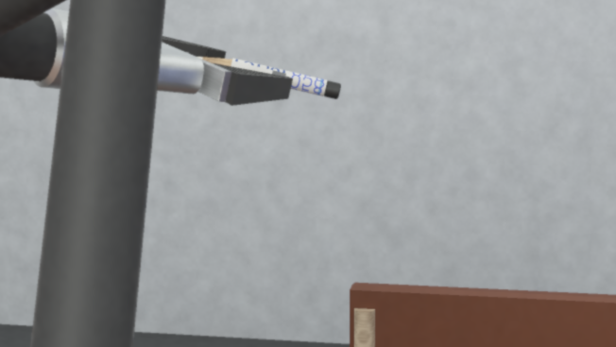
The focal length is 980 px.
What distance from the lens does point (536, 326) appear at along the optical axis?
125.1cm

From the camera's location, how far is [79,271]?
413 millimetres

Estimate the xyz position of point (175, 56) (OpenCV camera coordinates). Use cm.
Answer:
(-8.4, -7.5, 62.9)

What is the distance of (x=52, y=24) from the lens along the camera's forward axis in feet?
1.967

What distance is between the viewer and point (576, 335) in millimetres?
1243

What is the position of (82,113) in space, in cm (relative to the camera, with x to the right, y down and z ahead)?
(-9.7, -2.6, 42.7)

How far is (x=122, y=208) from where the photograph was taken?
0.424m

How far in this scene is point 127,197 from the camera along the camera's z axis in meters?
0.426

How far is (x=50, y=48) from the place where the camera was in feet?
1.949

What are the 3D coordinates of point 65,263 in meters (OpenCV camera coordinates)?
(-0.101, 0.037, 0.415)

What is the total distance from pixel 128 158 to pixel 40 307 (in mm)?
73

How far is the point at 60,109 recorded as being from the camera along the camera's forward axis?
0.436 metres

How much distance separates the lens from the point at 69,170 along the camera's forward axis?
0.423m
